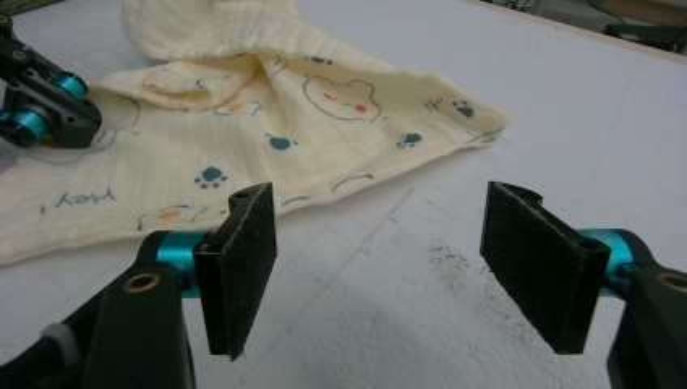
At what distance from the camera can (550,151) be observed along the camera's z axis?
21.0cm

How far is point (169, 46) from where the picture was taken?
9.98 inches

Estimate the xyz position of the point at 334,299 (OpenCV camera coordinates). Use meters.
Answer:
(-0.004, 0.044, 0.146)

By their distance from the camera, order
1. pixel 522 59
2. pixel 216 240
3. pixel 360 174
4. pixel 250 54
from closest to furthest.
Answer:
pixel 216 240
pixel 360 174
pixel 250 54
pixel 522 59

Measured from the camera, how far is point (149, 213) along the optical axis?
174 millimetres

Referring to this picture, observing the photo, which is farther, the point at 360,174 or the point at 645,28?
the point at 645,28

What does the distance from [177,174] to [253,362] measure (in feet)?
0.369

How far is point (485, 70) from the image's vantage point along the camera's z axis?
0.271 m

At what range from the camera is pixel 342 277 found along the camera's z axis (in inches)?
5.99

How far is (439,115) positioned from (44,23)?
0.356 m

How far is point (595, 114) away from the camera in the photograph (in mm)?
236

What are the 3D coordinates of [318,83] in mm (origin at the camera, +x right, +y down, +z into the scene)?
(-15, -69, 220)

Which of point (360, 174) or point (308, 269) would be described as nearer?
point (308, 269)

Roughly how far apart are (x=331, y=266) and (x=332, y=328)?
0.090ft

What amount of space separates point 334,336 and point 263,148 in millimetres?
107

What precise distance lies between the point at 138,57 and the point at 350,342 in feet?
0.892

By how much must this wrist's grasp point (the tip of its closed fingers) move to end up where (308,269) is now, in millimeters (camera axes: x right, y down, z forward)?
(-24, 27, 42)

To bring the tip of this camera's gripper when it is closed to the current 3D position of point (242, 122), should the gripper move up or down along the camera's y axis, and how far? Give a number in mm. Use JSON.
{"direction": "up", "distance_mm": 47}

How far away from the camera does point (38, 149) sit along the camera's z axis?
0.202 m

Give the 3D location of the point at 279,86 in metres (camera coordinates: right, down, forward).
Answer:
(-0.039, -0.065, 0.214)

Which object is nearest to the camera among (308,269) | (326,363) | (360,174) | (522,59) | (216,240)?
(216,240)

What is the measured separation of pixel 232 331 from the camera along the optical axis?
70 millimetres

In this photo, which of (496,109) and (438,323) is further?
(496,109)

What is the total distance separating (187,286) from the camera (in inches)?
2.83

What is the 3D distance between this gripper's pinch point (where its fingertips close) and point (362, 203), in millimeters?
68

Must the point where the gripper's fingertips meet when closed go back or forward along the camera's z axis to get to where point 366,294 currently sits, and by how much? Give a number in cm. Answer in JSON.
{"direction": "forward", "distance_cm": 3.5}

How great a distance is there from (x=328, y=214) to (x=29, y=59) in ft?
0.579
